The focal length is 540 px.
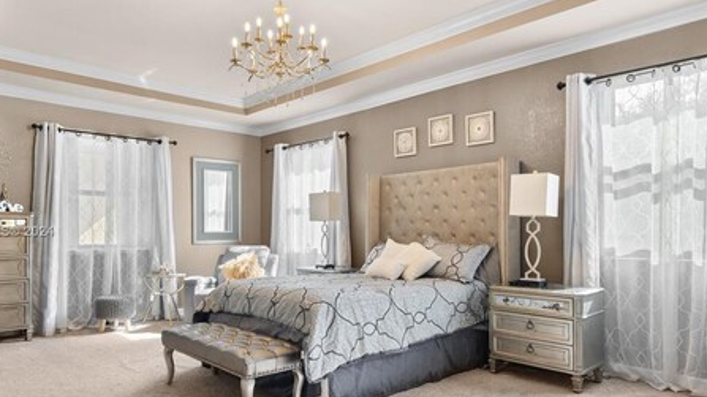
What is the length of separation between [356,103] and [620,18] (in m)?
3.01

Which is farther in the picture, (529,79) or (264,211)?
(264,211)

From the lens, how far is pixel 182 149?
6.89 meters

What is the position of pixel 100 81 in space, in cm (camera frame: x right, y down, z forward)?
(-260, -119, 562)

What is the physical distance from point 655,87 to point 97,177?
5557 mm

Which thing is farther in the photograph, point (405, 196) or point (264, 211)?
point (264, 211)

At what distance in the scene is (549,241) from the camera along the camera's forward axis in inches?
173

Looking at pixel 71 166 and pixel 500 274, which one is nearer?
pixel 500 274

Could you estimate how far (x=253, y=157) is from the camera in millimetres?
7590

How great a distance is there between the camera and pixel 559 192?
427cm

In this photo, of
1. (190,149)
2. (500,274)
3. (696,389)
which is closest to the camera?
(696,389)

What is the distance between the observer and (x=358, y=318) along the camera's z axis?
338 centimetres

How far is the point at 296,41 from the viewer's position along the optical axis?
187 inches

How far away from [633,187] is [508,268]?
3.59 feet

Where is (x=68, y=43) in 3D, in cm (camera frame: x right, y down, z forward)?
(-249, -135, 482)

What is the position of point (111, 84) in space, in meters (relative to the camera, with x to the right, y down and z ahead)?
(-2.52, -1.17, 5.69)

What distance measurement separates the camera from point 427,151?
214 inches

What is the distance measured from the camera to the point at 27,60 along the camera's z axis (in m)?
5.14

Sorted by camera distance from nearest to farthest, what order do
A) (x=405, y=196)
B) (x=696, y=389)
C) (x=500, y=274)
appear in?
(x=696, y=389) < (x=500, y=274) < (x=405, y=196)

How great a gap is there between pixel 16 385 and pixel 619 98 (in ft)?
15.8

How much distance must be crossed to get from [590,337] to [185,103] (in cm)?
491

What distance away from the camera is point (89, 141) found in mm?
6103

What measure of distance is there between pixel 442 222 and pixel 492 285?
0.93 metres
